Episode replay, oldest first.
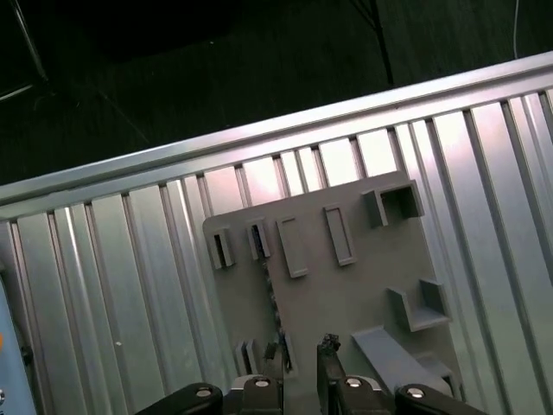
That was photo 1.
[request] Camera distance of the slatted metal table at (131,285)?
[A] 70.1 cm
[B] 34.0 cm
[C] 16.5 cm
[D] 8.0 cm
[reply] [B] 34.0 cm
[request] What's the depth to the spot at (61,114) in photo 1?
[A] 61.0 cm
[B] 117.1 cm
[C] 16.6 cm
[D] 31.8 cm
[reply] [B] 117.1 cm
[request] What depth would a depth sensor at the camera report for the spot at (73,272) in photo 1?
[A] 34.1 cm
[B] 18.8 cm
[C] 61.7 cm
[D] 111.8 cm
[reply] [A] 34.1 cm
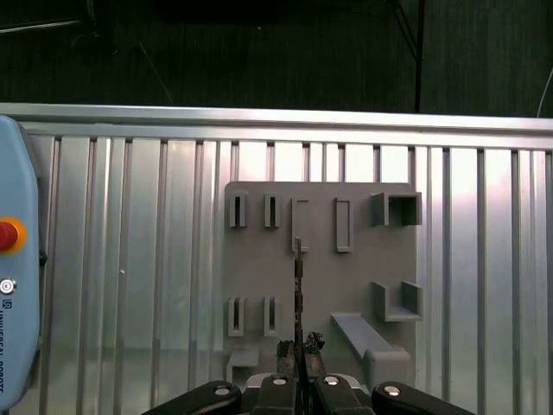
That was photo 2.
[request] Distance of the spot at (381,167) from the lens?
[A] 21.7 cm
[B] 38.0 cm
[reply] [B] 38.0 cm
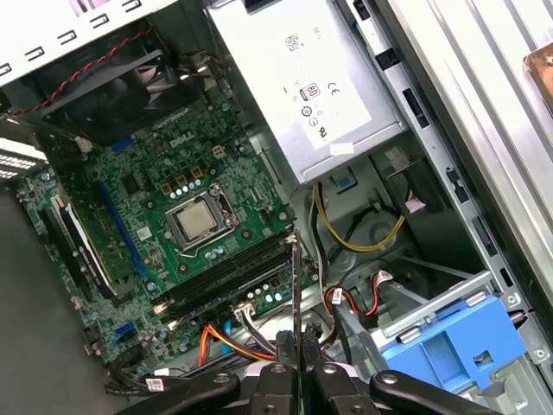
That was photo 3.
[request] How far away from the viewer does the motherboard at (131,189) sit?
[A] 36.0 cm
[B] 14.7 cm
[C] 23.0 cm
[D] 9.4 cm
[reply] [A] 36.0 cm
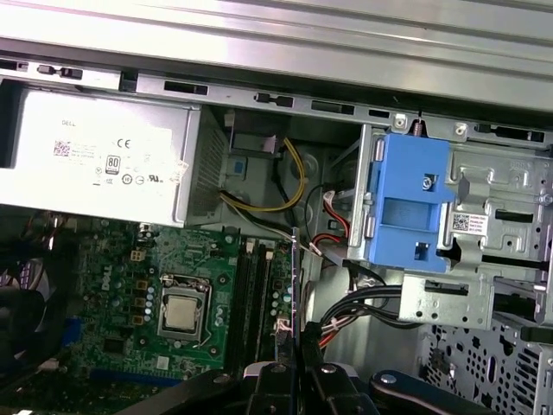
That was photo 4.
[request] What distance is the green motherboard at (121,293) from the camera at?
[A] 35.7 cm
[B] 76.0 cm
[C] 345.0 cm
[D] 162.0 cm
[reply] [A] 35.7 cm
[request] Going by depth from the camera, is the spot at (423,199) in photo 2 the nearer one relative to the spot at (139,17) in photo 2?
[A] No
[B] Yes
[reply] [B] Yes
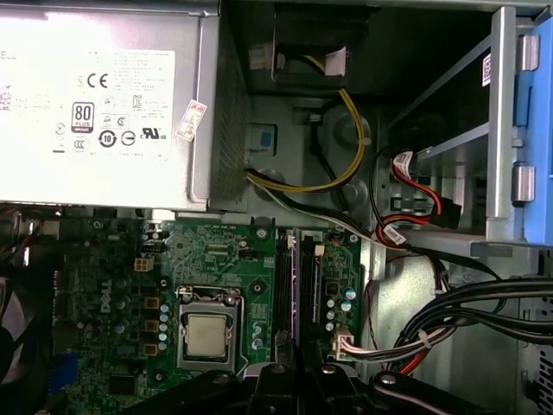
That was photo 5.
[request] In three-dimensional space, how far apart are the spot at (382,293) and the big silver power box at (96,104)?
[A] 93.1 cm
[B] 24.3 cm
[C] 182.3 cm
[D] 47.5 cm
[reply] [B] 24.3 cm
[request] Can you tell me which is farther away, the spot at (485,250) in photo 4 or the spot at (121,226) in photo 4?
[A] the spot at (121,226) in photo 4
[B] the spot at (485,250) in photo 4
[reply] [A] the spot at (121,226) in photo 4
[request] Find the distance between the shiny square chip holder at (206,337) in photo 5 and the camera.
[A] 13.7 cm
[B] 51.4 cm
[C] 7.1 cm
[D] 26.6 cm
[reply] [D] 26.6 cm
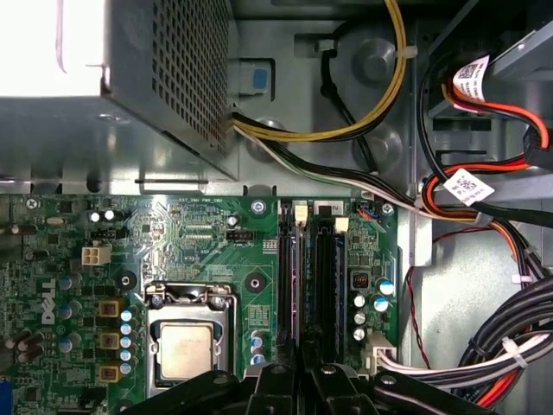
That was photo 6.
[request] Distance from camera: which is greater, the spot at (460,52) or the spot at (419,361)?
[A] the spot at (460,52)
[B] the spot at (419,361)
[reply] [B] the spot at (419,361)
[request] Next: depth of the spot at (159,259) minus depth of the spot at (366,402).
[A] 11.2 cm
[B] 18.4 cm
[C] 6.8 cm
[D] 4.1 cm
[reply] [A] 11.2 cm
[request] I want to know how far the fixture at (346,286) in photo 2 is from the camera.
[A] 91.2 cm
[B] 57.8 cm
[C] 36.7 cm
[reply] [C] 36.7 cm
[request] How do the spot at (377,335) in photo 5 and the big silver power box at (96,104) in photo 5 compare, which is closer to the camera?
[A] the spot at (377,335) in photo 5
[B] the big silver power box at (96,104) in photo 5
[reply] [B] the big silver power box at (96,104) in photo 5
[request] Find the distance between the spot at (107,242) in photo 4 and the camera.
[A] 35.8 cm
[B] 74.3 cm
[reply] [A] 35.8 cm
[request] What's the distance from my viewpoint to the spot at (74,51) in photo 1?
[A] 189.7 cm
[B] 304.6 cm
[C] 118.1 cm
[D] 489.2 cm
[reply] [C] 118.1 cm
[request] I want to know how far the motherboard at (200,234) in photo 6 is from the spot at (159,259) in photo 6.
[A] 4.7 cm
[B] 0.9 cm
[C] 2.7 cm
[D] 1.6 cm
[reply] [C] 2.7 cm
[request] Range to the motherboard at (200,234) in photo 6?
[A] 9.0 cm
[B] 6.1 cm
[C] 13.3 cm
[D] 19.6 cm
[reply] [D] 19.6 cm
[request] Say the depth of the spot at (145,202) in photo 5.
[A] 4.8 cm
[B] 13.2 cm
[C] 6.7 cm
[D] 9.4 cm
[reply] [B] 13.2 cm
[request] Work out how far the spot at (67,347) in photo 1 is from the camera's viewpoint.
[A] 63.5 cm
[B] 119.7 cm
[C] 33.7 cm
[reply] [C] 33.7 cm
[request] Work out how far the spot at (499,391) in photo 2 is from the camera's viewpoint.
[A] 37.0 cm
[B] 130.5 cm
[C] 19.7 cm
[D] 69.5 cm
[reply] [A] 37.0 cm
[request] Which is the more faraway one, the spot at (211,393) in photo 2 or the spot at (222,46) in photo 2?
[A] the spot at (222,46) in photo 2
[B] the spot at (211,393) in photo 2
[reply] [A] the spot at (222,46) in photo 2
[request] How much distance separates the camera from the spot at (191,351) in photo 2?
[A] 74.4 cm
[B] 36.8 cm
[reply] [B] 36.8 cm
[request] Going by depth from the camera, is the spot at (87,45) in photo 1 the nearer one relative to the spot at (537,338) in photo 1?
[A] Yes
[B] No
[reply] [B] No
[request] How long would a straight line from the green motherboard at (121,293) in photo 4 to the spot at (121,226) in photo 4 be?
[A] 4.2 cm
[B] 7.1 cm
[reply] [B] 7.1 cm
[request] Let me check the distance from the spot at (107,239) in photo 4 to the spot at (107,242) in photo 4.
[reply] 0.3 cm
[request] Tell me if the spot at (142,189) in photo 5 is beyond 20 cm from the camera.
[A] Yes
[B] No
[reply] [B] No
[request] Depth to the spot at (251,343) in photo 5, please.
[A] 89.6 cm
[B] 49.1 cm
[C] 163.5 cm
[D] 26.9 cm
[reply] [D] 26.9 cm
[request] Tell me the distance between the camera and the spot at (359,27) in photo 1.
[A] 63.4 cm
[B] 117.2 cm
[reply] [B] 117.2 cm
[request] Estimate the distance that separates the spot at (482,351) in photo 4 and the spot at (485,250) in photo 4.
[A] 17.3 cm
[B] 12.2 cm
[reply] [B] 12.2 cm
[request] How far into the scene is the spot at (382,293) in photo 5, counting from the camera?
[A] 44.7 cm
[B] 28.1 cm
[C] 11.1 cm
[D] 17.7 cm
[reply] [B] 28.1 cm
